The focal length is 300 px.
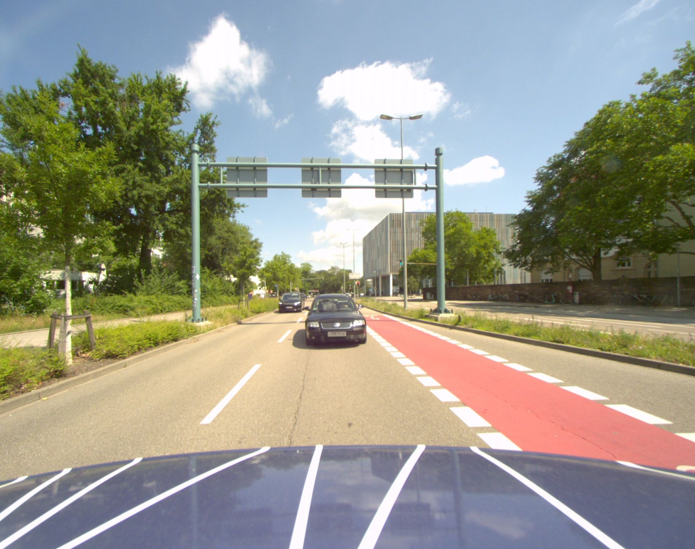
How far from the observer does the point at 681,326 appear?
1511 cm

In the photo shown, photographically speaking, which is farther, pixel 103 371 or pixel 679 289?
pixel 679 289

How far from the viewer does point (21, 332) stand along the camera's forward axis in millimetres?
10002

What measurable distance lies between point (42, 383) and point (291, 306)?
18.1 metres

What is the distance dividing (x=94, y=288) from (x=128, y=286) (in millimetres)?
17186

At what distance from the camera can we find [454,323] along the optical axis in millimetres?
11860

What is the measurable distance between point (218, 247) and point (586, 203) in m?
34.4

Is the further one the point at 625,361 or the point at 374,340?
the point at 374,340

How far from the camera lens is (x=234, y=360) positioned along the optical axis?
287 inches

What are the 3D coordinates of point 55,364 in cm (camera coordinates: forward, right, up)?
(483, -525, -160)

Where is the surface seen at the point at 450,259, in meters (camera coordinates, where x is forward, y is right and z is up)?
(50.13, 15.94, 2.27)

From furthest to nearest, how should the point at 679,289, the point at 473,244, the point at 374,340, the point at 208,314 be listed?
the point at 473,244, the point at 679,289, the point at 208,314, the point at 374,340

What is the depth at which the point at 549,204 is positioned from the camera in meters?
33.1

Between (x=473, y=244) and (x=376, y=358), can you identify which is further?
(x=473, y=244)

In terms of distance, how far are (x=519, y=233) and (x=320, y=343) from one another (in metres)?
29.6

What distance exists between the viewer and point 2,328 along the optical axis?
9.75m

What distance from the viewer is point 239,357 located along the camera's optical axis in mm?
7520

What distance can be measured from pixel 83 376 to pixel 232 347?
13.0ft

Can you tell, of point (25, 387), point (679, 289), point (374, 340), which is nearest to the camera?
point (25, 387)

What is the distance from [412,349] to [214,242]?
24980mm

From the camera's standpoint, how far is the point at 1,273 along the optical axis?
1168cm

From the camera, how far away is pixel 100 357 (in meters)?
6.25

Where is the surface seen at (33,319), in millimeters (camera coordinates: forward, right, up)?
(12276, -14303, -2034)
